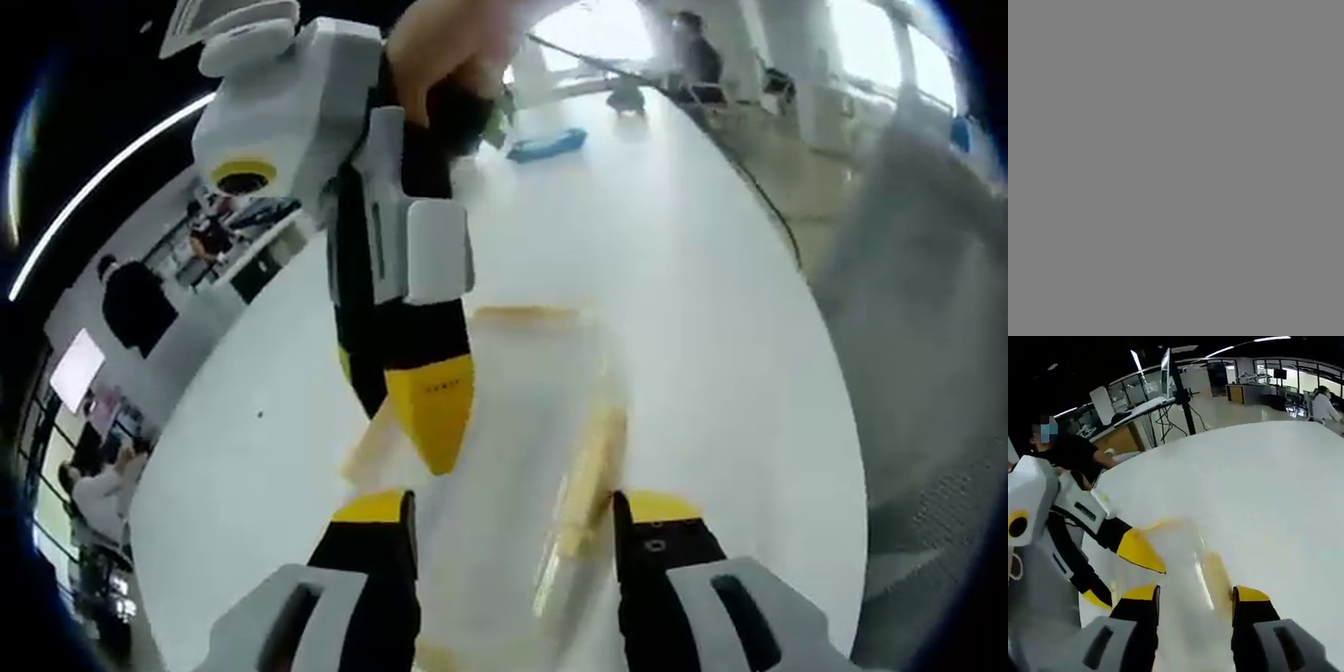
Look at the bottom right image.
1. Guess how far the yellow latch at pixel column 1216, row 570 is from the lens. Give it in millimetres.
It's roughly 181 millimetres from the lens.
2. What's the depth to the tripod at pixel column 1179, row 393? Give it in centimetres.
Close to 58.1 centimetres.
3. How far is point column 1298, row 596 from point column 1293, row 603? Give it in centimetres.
Close to 1.2 centimetres.
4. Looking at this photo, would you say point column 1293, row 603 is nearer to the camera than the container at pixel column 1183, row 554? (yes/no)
Yes
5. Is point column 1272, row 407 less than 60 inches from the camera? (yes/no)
No
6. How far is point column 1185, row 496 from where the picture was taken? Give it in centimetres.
Depth: 29.3 centimetres.
